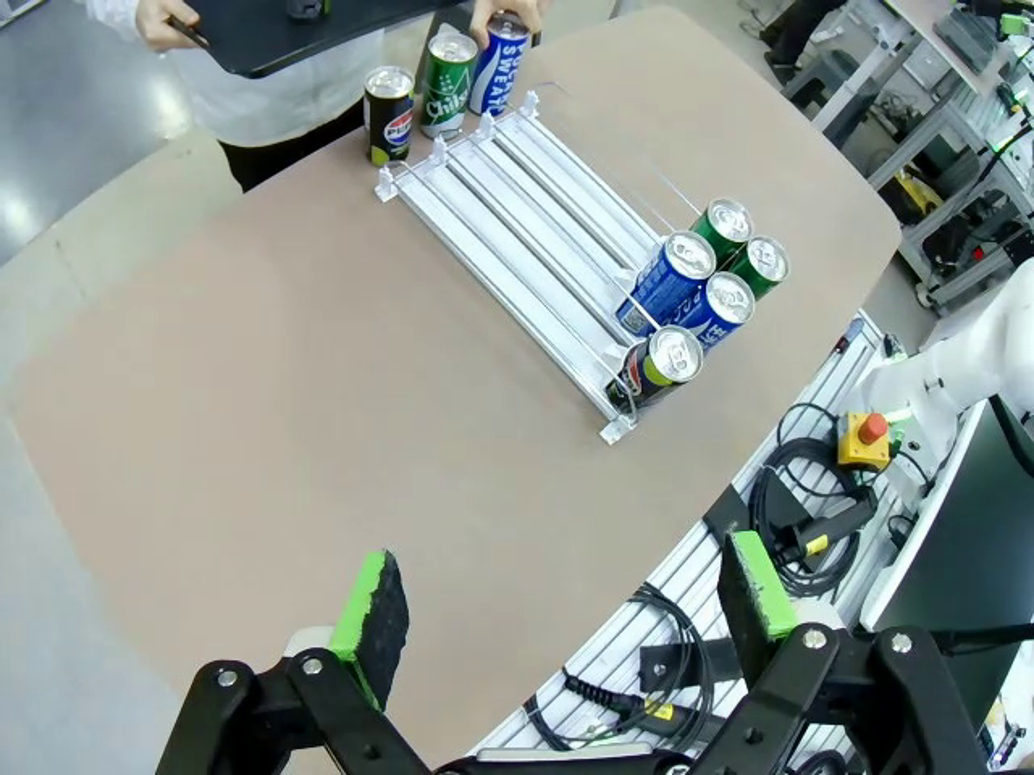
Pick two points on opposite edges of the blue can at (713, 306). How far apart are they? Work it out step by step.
Physical size ≈ 4.7 cm
Edges: (698, 291), (734, 328)
Apparent size = √((734 − 698)² + (328 − 291)²) = 52 px
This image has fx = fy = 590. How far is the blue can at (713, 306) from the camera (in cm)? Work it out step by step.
Distance from the camera = focal length × physical size ÷ apparent size = 590 × 4.7 ÷ 52 = 53.3 cm
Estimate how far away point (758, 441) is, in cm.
62.7
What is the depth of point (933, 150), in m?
1.941
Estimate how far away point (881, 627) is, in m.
0.678
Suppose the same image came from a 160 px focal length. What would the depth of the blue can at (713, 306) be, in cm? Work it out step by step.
Distance from the camera = focal length × physical size ÷ apparent size = 160 × 4.7 ÷ 52 = 14.5 cm
